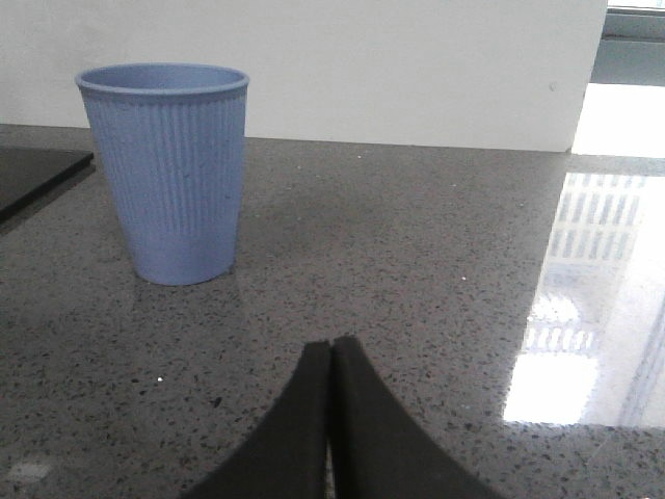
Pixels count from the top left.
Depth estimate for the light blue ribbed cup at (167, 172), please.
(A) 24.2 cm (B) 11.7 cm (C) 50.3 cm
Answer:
(A) 24.2 cm
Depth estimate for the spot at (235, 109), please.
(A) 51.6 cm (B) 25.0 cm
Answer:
(B) 25.0 cm
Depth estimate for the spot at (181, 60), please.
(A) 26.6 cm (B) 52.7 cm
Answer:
(B) 52.7 cm
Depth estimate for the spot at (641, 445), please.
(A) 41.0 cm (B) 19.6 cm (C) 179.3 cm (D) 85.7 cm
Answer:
(B) 19.6 cm
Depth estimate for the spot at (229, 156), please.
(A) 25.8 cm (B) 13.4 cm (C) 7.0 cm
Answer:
(A) 25.8 cm
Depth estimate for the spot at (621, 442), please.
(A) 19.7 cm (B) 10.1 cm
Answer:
(A) 19.7 cm
